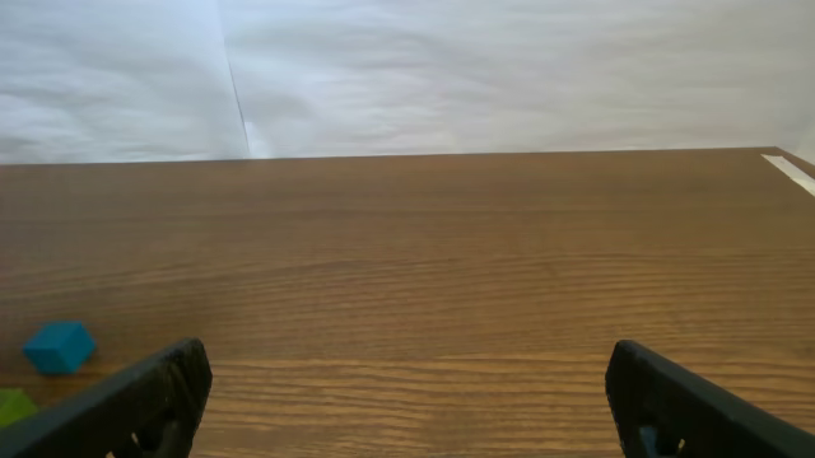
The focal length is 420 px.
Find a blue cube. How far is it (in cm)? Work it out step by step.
Location: (57, 346)
Endpoints: (41, 327), (79, 368)
Size in the image = √((79 - 41)² + (368 - 327)²) = 56 px
Physical size ≈ 4.2 cm
Distance from the camera = focal length × physical size / size in the image = 420 × 4.2 / 56 = 31.5 cm
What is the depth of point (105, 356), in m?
0.317
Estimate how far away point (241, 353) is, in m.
0.318
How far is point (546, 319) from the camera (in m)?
0.341
